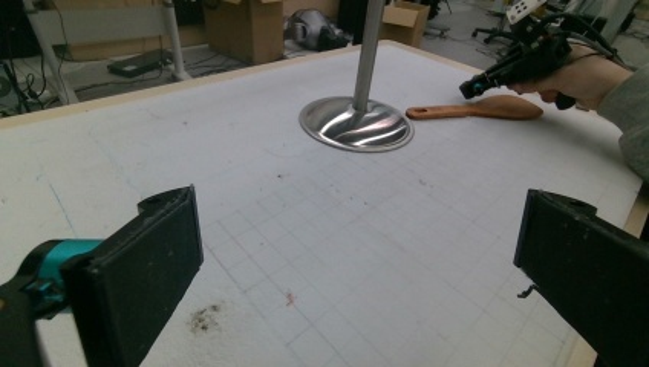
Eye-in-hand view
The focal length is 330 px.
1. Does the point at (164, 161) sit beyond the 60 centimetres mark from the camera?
nope
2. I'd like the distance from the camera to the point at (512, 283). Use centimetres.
25.5
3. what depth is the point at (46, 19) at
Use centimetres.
150.1
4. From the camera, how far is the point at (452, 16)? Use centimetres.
420.1
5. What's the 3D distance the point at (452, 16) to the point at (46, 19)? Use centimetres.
418.8
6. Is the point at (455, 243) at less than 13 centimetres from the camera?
nope
